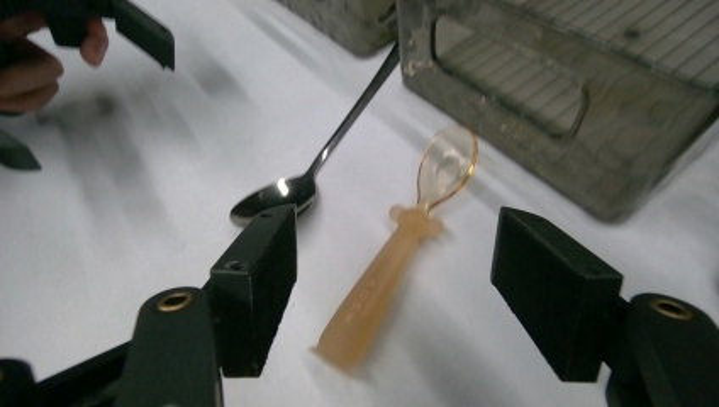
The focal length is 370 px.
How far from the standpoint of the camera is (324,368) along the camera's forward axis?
15.1 centimetres

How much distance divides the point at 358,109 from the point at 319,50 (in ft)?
0.25

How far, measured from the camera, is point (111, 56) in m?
0.32

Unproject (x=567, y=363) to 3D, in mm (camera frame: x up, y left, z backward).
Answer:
(-32, -42, -73)

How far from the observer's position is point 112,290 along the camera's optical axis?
0.19 metres

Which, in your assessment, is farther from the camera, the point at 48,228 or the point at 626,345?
the point at 48,228

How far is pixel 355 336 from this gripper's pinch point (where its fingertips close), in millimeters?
55

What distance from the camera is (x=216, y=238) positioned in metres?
0.20

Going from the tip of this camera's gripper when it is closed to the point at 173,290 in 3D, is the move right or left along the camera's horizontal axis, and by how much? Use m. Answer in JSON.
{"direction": "left", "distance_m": 0.044}

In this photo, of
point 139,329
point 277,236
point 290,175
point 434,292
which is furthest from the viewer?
point 290,175

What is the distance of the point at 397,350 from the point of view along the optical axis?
15.0 centimetres

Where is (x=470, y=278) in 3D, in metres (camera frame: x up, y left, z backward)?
(-0.033, -0.049, -0.161)

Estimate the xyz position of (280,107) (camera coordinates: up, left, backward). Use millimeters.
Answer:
(65, 52, -247)

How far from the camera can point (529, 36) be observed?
139 mm

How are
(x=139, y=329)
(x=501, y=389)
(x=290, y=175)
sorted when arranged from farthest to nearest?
1. (x=290, y=175)
2. (x=501, y=389)
3. (x=139, y=329)

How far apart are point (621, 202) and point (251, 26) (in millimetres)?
298

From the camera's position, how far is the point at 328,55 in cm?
27.0

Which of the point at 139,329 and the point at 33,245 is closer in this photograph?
the point at 139,329

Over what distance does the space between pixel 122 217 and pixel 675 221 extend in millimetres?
284

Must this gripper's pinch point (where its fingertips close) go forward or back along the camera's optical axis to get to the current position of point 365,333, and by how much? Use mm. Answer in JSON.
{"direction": "forward", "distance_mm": 34}

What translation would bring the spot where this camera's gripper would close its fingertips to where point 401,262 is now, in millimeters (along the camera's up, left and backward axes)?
(-17, -10, -48)

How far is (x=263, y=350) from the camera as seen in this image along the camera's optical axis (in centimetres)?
7.6

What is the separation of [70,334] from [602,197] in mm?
257

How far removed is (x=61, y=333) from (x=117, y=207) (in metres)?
0.07

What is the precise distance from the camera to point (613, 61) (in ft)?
0.39

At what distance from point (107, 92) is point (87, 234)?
140 mm
